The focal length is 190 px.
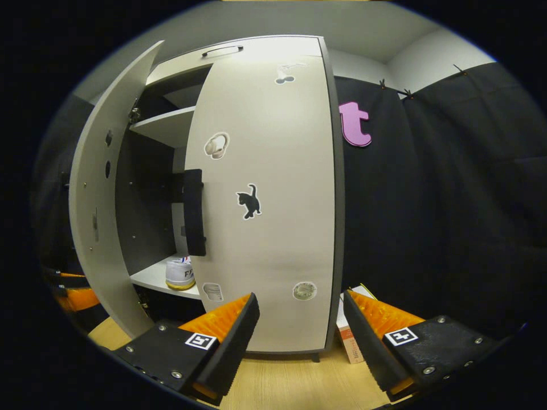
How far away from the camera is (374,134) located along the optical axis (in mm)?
783

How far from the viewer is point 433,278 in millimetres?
557

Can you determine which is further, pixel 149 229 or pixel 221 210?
pixel 149 229

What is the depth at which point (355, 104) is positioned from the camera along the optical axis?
798 mm

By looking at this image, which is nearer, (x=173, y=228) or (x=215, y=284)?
(x=215, y=284)

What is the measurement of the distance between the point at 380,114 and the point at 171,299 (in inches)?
56.12

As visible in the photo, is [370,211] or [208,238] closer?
[208,238]

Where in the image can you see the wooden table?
[284, 387]

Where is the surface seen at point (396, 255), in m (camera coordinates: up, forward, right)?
(-0.295, 0.729, 0.615)

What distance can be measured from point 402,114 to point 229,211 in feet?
3.861

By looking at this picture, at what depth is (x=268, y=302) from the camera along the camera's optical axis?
0.287 m

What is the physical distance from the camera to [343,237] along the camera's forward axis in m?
0.276

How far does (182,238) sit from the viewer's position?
675 millimetres

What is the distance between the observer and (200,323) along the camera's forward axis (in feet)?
0.290

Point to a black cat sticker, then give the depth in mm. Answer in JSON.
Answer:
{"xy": [249, 201], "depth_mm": 281}

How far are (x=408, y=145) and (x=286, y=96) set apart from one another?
885 millimetres

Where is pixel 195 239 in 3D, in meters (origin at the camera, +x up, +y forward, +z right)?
(-0.057, 0.249, -0.117)

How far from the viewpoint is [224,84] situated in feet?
0.936

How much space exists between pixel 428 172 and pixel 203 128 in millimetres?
1004
